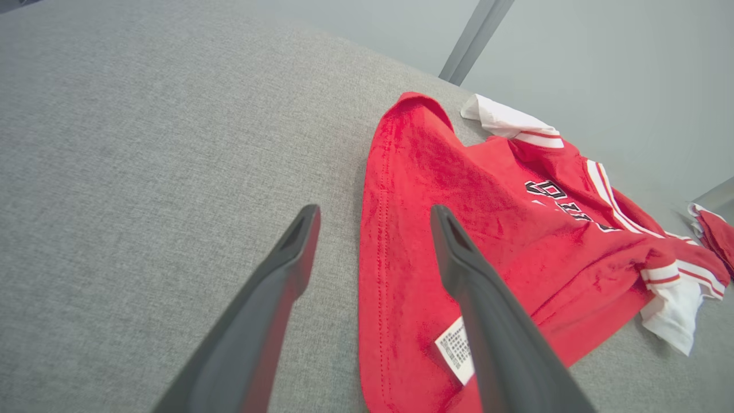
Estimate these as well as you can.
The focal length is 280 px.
Operator: What's the 3D distance the surface at column 426, row 164 to the surface at column 584, row 124?
Robot: 33.7 in.
Operator: Distance of the surface at column 339, row 121 from the lens?
Robot: 9.8 in.
Operator: Tell me which of the surface at column 584, row 124 and the surface at column 426, row 164 is more distant from the lens.
Robot: The surface at column 584, row 124.
